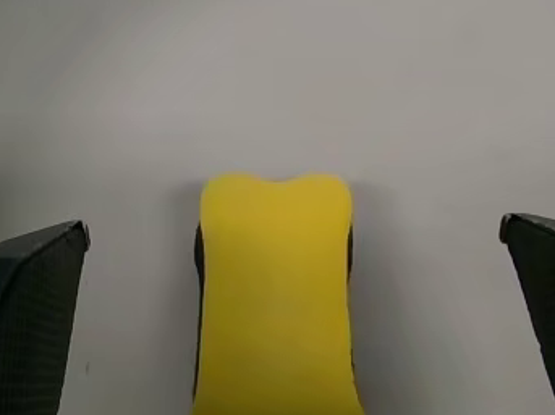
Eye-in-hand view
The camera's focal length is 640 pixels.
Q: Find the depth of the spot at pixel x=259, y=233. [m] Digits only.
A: 0.143
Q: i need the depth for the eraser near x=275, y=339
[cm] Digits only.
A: 13.1
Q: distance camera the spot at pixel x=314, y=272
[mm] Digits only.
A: 139
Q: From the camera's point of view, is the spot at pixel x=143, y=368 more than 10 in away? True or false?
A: False
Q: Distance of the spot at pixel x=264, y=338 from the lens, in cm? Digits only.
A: 13.1
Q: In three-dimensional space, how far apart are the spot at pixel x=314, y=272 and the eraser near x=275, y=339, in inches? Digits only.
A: 0.7
